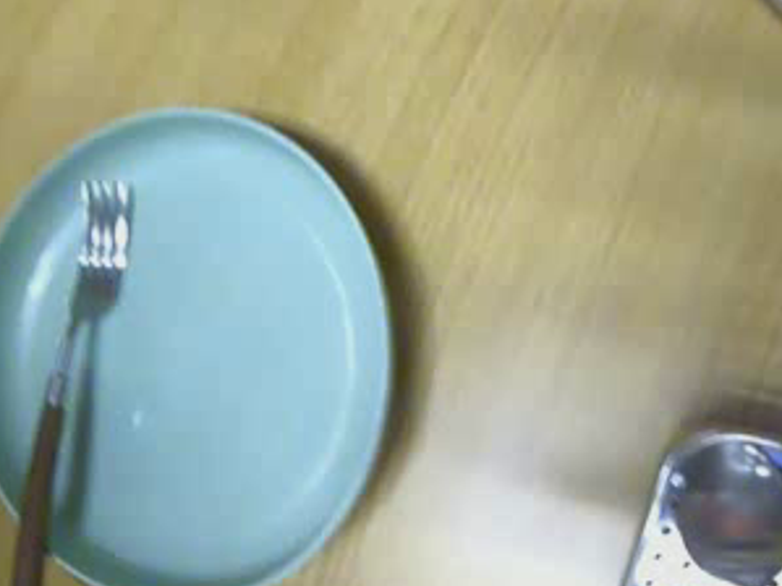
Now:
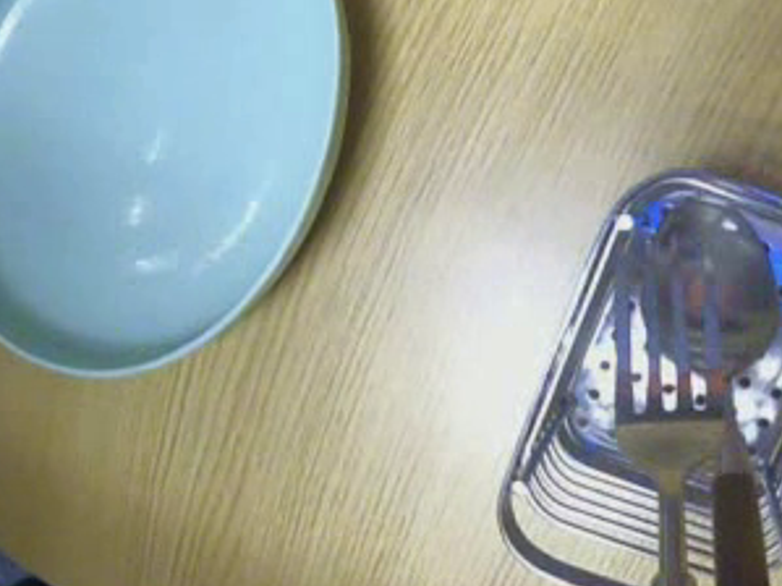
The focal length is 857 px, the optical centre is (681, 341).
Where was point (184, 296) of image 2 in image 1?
[254, 537]
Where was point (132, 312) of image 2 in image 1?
[203, 550]
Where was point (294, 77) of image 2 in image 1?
[340, 336]
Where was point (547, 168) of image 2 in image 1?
[580, 413]
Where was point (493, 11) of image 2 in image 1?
[516, 266]
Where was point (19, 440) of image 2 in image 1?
out of view
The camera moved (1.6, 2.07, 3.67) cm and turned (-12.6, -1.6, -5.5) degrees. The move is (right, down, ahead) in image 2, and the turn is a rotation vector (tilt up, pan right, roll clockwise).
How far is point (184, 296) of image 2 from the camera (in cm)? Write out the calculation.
In image 1: (254, 537)
Lens distortion: too large to triangulate
Depth ≈ 26.0 cm
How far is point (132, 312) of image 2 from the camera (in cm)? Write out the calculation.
In image 1: (203, 550)
Lens distortion: too large to triangulate
Depth ≈ 26.2 cm
